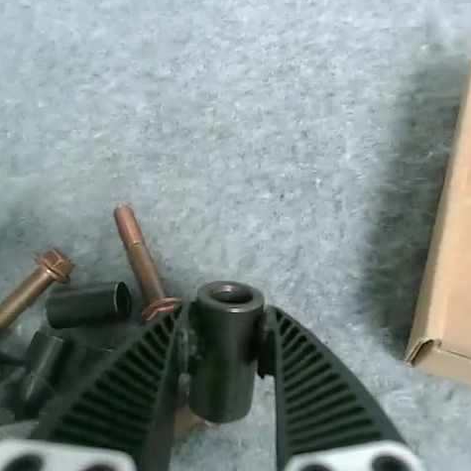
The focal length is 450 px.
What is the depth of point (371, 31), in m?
0.273
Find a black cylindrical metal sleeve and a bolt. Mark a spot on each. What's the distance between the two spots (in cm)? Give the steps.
Black cylindrical metal sleeve: pixel (227, 309), depth ~ 11.7 cm
Bolt: pixel (55, 267), depth ~ 21.2 cm
Offset in the image plane ~ 8.6 cm
Depth offset = 21.2 - 11.7 = 9.5 cm
Total distance = sqrt(offset in the image plane**2 + depth offset**2) = sqrt(8.6**2 + 9.5**2) = 12.8 cm
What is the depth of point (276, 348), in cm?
11.0
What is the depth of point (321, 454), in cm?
7.5
